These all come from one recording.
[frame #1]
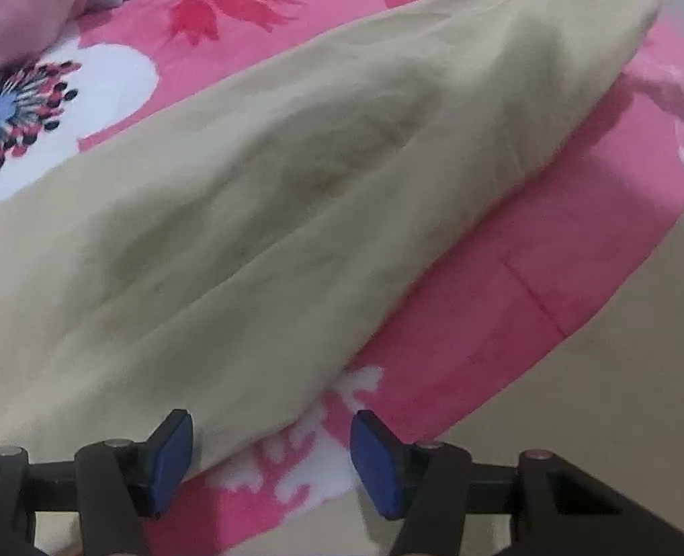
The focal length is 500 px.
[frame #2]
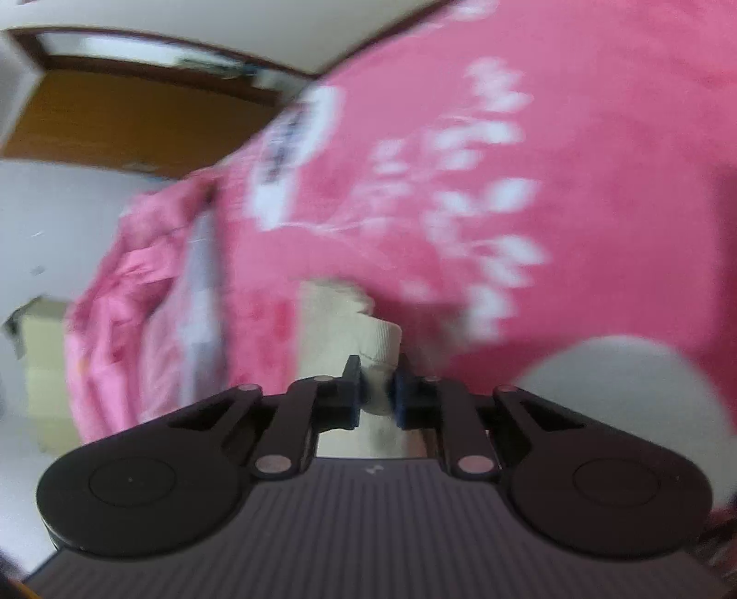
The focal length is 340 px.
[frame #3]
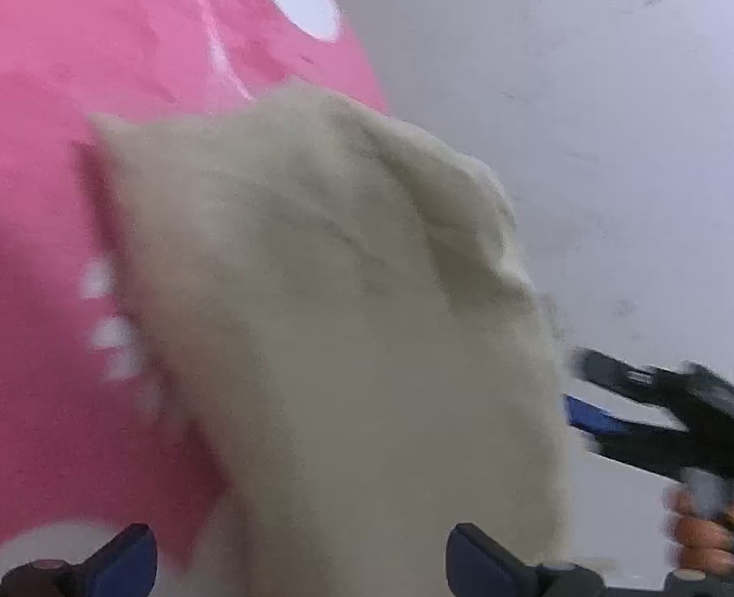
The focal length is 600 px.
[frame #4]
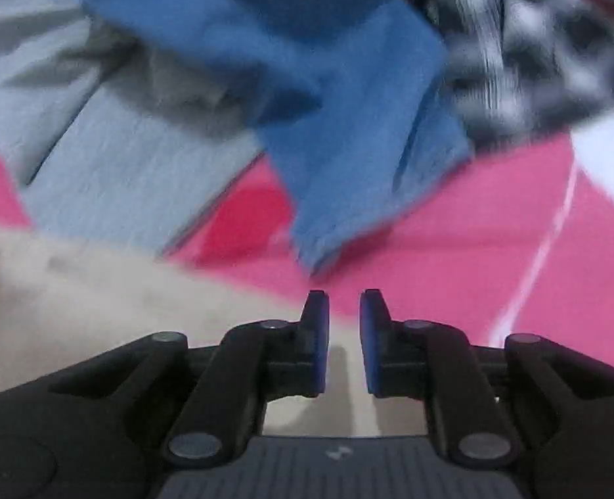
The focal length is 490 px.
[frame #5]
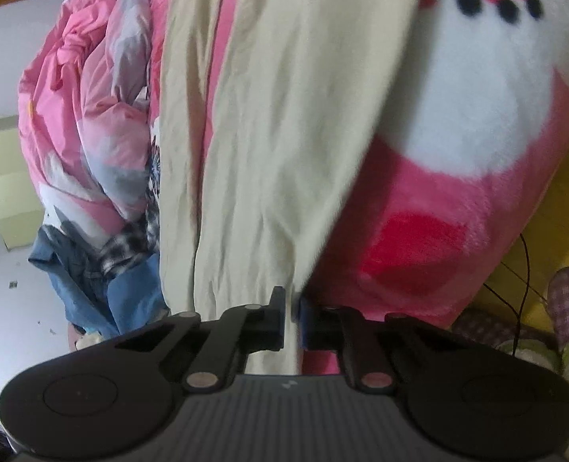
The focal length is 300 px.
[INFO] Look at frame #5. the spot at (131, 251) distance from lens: 66.8 centimetres
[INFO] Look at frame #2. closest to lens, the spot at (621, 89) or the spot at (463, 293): the spot at (621, 89)
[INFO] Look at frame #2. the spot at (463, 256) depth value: 14.3 centimetres
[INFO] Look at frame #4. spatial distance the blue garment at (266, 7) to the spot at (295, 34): 2.5 centimetres
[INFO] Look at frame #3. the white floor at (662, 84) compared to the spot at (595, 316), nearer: the white floor at (662, 84)
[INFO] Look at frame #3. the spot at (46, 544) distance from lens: 13.7 centimetres
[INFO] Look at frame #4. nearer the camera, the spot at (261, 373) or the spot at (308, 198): the spot at (261, 373)
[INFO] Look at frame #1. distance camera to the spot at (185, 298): 18.2 centimetres
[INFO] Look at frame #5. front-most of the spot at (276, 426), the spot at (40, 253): the spot at (276, 426)
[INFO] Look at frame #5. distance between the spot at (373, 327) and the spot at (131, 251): 71.5 centimetres
